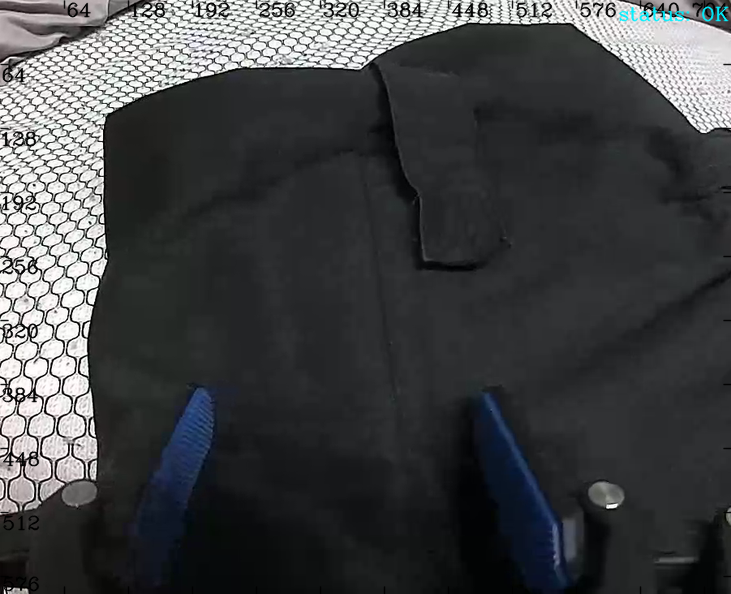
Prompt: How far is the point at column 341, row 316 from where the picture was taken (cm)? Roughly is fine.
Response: Maybe 15 cm.

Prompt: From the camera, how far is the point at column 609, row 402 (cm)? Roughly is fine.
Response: Roughly 14 cm from the viewpoint.

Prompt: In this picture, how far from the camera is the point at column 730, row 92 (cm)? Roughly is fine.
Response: Approximately 36 cm.

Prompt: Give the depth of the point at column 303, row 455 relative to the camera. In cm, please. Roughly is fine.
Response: 12 cm from the camera.

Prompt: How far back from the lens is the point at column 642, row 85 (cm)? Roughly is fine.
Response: I'd estimate 26 cm.

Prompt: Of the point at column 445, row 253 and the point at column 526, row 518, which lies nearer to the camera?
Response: The point at column 526, row 518, I think.

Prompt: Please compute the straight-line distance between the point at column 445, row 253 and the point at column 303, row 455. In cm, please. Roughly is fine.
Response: The distance is about 8 cm.

